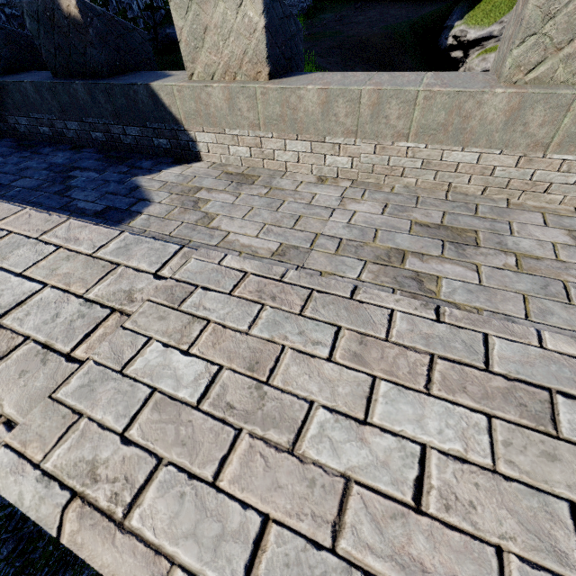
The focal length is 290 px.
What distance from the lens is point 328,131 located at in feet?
12.0

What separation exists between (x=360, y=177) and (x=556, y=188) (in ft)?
6.94

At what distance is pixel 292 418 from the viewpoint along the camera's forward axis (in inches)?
29.2

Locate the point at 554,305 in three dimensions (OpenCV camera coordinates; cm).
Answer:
(205, 13, 221)

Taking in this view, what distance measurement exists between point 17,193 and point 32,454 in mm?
5227

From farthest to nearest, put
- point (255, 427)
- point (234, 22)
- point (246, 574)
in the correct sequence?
1. point (234, 22)
2. point (255, 427)
3. point (246, 574)

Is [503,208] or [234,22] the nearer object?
[503,208]

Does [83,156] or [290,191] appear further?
[83,156]

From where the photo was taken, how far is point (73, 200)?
400 cm

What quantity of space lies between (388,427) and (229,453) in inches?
15.4

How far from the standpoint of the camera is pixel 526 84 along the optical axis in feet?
9.41

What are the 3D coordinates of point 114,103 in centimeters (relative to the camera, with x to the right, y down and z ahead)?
(-280, -299, 466)

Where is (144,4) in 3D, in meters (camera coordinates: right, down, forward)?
(-4.92, -9.70, 9.87)

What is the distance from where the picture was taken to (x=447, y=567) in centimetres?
53

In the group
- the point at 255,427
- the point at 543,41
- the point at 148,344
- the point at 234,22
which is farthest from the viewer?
the point at 234,22

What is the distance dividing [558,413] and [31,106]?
8.23m

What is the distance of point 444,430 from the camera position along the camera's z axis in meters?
0.70

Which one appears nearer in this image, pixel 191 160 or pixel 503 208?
pixel 503 208

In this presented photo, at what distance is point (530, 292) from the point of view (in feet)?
7.66

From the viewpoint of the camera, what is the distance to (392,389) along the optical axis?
78 cm

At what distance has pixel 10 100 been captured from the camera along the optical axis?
18.3 ft

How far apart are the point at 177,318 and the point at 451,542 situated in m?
0.92

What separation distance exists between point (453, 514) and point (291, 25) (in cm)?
523
